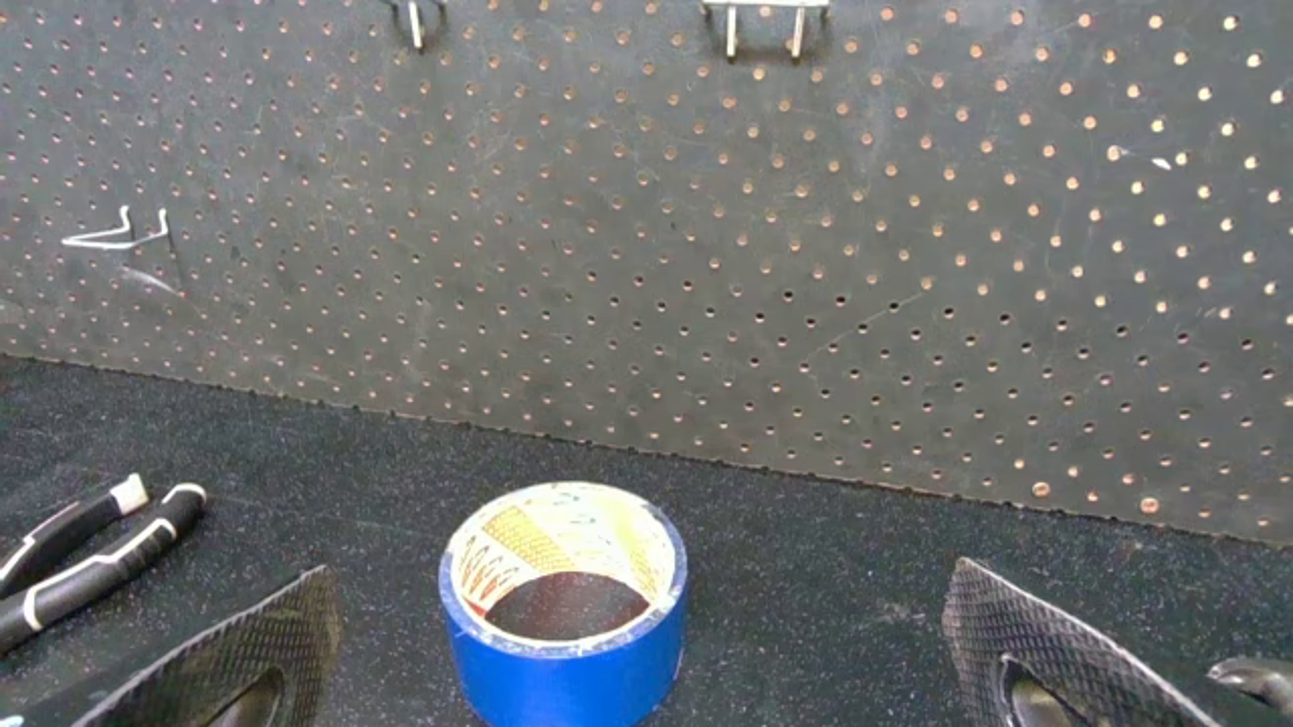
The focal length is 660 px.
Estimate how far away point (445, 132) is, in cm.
33.9
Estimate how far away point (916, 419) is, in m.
0.34
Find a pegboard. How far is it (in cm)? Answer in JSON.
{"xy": [896, 261], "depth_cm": 31.4}
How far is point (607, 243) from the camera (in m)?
0.34
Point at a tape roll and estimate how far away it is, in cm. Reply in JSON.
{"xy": [562, 564], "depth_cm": 30.1}
